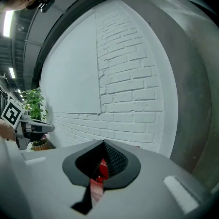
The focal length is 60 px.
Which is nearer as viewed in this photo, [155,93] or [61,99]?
[155,93]

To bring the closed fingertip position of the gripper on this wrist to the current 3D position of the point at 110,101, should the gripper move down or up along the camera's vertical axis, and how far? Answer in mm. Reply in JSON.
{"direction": "up", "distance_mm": 100}

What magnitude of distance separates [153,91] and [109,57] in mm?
356

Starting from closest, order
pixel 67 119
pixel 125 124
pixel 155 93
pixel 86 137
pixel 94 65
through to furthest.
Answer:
pixel 155 93
pixel 125 124
pixel 94 65
pixel 86 137
pixel 67 119

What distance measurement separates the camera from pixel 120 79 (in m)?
0.366

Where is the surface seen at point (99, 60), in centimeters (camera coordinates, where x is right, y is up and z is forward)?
(-6.6, 36.9, 41.3)

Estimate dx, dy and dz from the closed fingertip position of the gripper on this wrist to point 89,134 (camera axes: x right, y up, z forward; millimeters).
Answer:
(-154, -168, 420)

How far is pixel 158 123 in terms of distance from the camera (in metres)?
0.297

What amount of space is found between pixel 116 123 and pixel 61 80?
88.3 centimetres

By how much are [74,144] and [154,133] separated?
794mm

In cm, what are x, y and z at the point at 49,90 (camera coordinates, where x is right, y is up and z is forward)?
(-120.5, 38.7, 96.5)

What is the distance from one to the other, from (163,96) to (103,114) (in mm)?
367

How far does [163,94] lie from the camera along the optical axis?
0.274 metres

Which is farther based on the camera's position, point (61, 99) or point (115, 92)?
point (61, 99)

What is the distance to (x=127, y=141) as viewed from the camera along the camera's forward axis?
38.2 cm

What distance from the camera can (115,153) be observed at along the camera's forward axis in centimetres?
7.7

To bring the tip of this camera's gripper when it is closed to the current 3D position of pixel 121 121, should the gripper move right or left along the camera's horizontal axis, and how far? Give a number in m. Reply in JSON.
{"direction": "right", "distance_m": 0.091}

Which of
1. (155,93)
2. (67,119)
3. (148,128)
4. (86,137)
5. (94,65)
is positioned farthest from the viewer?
(67,119)

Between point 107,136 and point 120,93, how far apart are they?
0.304 meters

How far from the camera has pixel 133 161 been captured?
5.3cm

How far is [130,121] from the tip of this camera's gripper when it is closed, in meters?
0.295

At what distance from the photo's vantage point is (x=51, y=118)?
3.272ft

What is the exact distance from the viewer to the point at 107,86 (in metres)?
0.408

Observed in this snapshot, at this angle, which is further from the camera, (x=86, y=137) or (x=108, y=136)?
(x=86, y=137)

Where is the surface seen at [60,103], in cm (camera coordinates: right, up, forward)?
(-67.3, 7.9, 73.9)

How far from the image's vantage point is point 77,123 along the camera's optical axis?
0.591 meters

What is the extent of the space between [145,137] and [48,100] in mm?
1715
